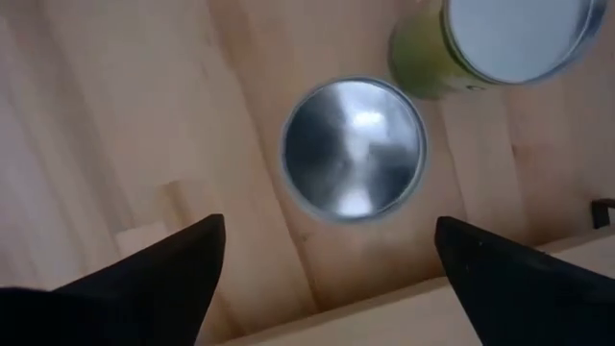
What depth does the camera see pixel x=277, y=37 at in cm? 21.7cm
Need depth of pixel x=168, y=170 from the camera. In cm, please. 23.0cm
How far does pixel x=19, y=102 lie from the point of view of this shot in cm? 21.9cm
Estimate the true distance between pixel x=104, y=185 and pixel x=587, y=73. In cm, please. 36.8cm
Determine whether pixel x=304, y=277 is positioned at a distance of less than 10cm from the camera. nope
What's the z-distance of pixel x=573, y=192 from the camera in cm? 24.3cm
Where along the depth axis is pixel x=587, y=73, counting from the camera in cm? 22.8cm
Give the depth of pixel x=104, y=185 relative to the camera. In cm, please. 23.0cm
